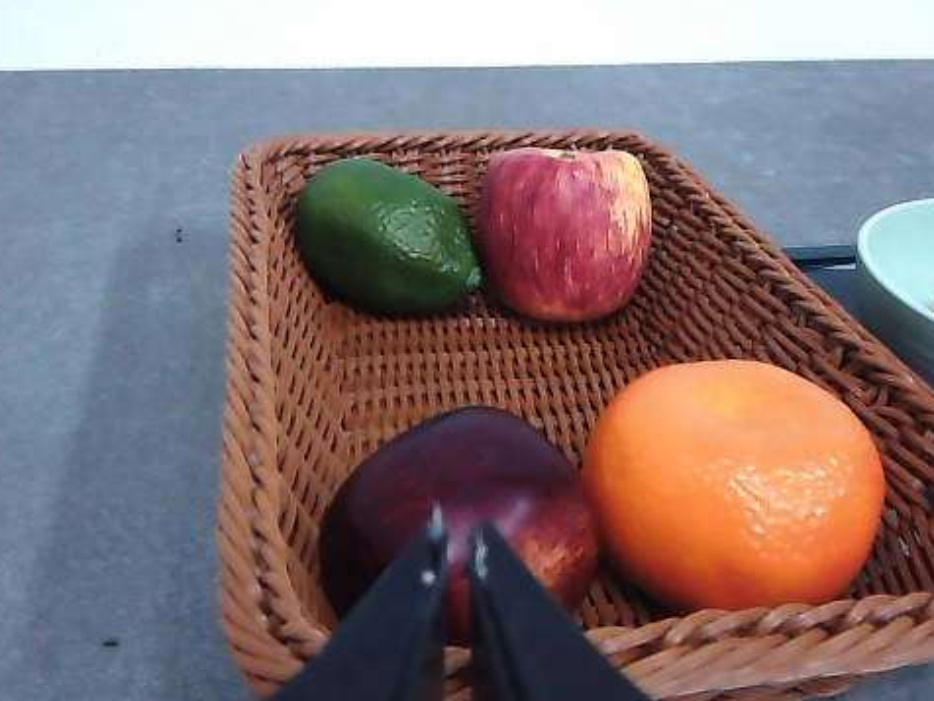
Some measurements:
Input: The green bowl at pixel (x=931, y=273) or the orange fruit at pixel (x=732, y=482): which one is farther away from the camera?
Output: Farther: the green bowl
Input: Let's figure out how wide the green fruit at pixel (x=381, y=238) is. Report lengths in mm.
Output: That'd be about 81 millimetres.
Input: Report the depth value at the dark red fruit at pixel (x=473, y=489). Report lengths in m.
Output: The depth is 0.202 metres.
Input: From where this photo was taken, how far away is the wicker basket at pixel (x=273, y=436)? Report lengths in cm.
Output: Roughly 22.5 centimetres from the viewpoint.
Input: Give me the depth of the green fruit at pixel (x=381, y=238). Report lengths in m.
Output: 0.345 metres.
